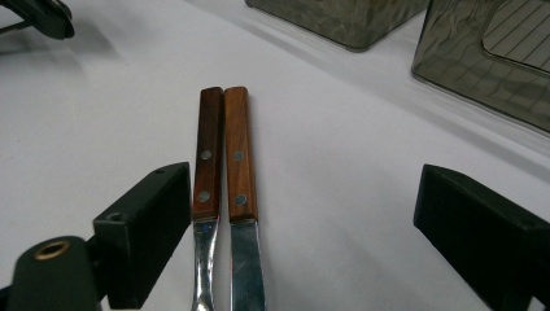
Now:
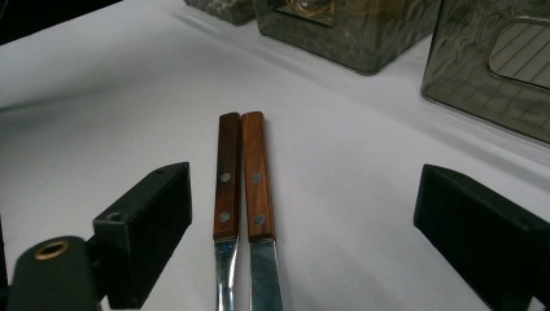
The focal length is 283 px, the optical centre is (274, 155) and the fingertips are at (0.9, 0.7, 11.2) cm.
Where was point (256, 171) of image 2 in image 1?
[239, 149]
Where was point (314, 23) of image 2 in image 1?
out of view
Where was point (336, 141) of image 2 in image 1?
[323, 120]
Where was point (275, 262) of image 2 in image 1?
[257, 244]
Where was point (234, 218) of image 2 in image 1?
[214, 198]
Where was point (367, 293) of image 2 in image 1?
[351, 274]
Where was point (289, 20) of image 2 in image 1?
out of view
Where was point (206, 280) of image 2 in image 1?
[184, 262]
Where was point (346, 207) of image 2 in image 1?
[333, 189]
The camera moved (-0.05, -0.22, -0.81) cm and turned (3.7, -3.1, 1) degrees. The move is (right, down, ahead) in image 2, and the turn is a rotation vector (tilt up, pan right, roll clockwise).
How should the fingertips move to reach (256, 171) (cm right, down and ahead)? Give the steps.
Same point in image 1: (239, 149)
Lens distortion: small
Without the rotation = (239, 149) rotated by (-3.7, 3.1, -1) degrees = (255, 168)
Parallax in y = 168 - 171 = -3 px, too small to triangulate
Depth ≈ 16.4 cm
Right of the camera = (x - centre x) * depth / focal length = (256 - 274) * 16.4 / 283 = -1.0 cm
Down from the camera = (y - centre y) * depth / focal length = (171 - 155) * 16.4 / 283 = 0.9 cm
Offset = (right, down, depth) - fingertips = (-1.0, 0.9, 16.4) - (0.9, 0.7, 11.2) = (-1.9, 0.2, 5.2) cm
Would closing now pinch that exact spot? no
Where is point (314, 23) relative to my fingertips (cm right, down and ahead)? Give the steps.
Same point in image 1: out of view, so can't triangulate
Depth ≈ 23.3 cm
Right of the camera = (x - centre x) * depth / focal length = (314 - 274) * 23.3 / 283 = 3.3 cm
Down from the camera = (y - centre y) * depth / focal length = (23 - 155) * 23.3 / 283 = -10.9 cm
Offset = (right, down, depth) - fingertips = (3.3, -10.9, 23.3) - (0.9, 0.7, 11.2) = (2.4, -11.6, 12.1) cm
Would closing now pinch that exact spot? no
